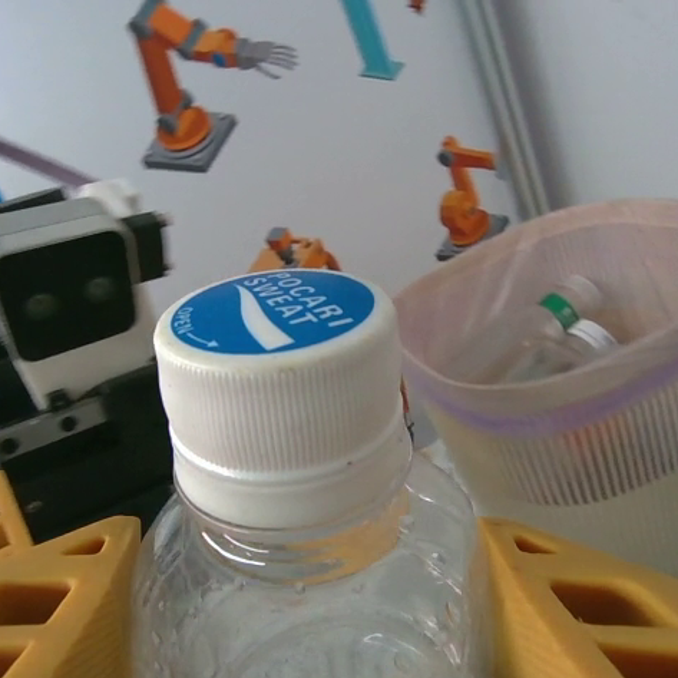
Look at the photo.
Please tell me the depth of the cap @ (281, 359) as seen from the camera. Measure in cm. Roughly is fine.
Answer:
7 cm
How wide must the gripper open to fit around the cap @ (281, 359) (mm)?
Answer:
31 mm
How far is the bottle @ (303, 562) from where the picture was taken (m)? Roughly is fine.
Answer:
0.08 m
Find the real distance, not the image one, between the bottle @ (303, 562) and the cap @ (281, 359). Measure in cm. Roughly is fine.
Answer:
3 cm
